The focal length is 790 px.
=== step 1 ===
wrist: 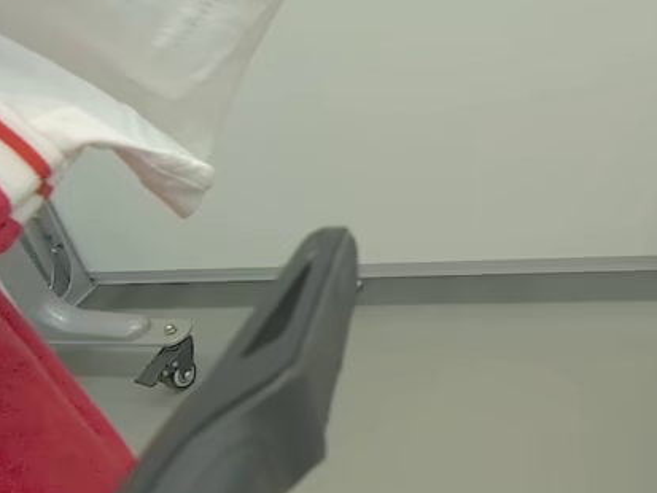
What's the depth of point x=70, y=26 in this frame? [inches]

8.3 inches, roughly.

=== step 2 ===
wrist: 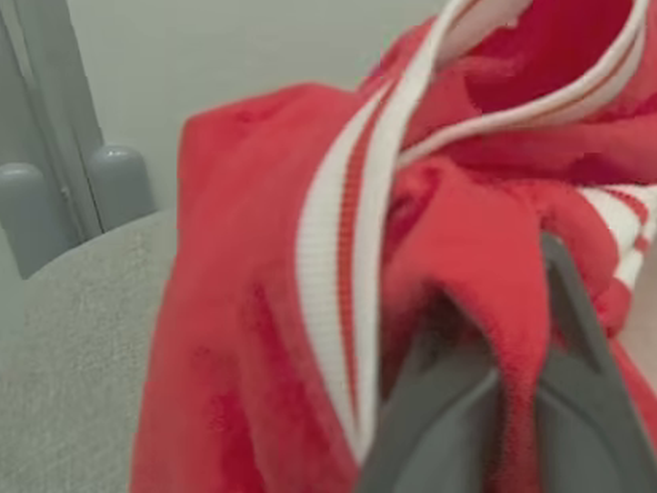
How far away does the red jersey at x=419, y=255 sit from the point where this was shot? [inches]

The red jersey at x=419, y=255 sits about 3.7 inches away.

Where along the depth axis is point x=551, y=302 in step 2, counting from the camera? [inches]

Roughly 3.5 inches from the viewpoint.

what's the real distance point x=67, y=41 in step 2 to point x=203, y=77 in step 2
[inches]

Just about 3.8 inches.

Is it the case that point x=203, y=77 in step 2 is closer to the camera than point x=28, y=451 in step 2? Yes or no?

no

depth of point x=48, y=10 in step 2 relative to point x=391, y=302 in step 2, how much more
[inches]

Point x=48, y=10 in step 2 is 18.7 inches farther back.

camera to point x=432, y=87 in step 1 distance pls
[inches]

It's roughly 32.7 inches from the lens.

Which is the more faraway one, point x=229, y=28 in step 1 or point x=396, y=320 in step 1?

Point x=396, y=320 in step 1 lies farther out.

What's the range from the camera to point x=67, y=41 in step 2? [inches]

Roughly 23.1 inches from the viewpoint.

